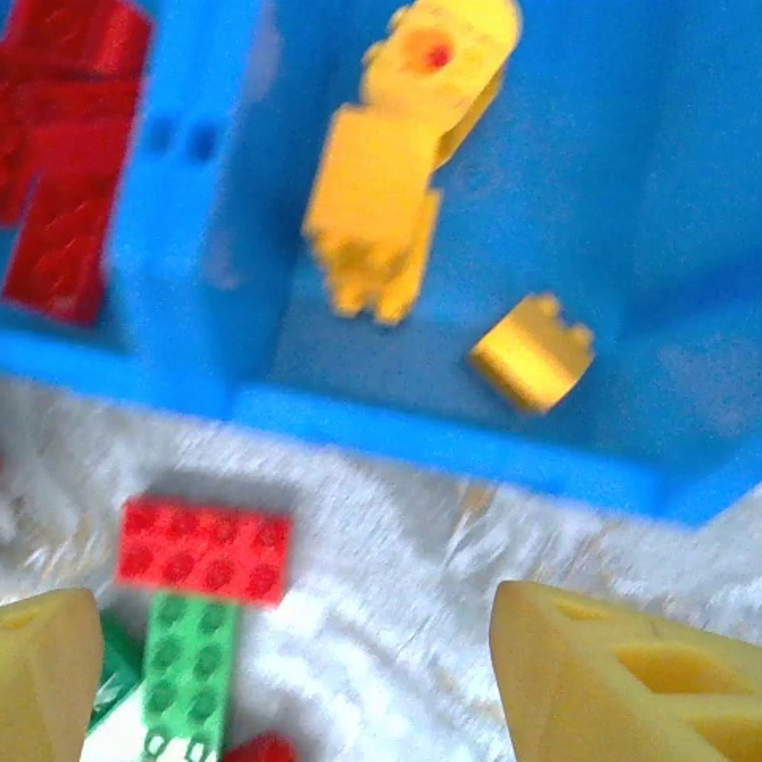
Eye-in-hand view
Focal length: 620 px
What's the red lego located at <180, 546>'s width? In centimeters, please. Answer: Approx. 3.2 centimeters.
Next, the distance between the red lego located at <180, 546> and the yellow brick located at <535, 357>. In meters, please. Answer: Approx. 0.143 meters.
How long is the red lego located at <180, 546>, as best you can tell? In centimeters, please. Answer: Approx. 6.4 centimeters.
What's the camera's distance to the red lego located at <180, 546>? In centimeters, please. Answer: Approx. 23.1 centimeters.
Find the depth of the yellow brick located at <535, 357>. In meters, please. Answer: Approx. 0.203 meters.
